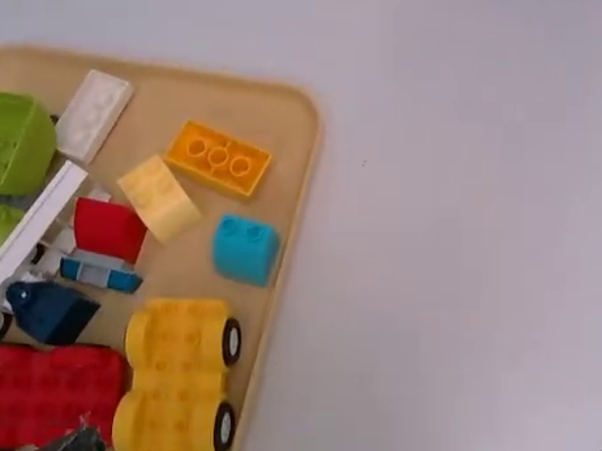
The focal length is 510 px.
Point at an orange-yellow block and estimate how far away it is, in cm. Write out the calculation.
Position in the image: (224, 163)
Opposite edges: (174, 140), (261, 179)
Span in the image = √((261 - 174)² + (179 - 140)²) = 95 px
Actual span ≈ 6.3 cm
Distance = focal length · actual span / span in the image = 510 · 6.3 / 95 = 33.8 cm
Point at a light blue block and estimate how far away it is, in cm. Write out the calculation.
Position in the image: (245, 245)
Opposite edges: (212, 241), (275, 259)
Span in the image = √((275 - 212)² + (259 - 241)²) = 66 px
Actual span ≈ 3.9 cm
Distance = focal length · actual span / span in the image = 510 · 3.9 / 66 = 30.1 cm
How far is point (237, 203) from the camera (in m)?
0.336
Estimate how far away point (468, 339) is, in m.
0.304
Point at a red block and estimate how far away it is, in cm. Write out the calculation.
Position in the image: (108, 228)
Opposite edges: (100, 253), (115, 203)
Span in the image = √((115 - 100)² + (253 - 203)²) = 52 px
Actual span ≈ 3.3 cm
Distance = focal length · actual span / span in the image = 510 · 3.3 / 52 = 32.4 cm
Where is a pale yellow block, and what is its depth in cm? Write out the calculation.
Position in the image: (160, 202)
Opposite edges: (136, 168), (181, 230)
Span in the image = √((181 - 136)² + (230 - 168)²) = 77 px
Actual span ≈ 4.8 cm
Distance = focal length · actual span / span in the image = 510 · 4.8 / 77 = 31.8 cm
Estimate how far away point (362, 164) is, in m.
0.339
